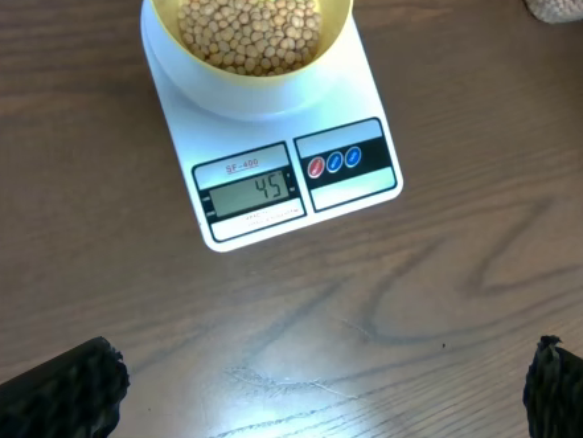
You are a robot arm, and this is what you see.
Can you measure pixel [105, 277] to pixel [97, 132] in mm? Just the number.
101
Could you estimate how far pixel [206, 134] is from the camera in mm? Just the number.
300
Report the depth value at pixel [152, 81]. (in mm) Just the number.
323
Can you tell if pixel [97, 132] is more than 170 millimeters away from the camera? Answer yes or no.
yes
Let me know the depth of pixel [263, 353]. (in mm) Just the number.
313
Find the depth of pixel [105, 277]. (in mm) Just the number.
306
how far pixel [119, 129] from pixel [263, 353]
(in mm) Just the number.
191
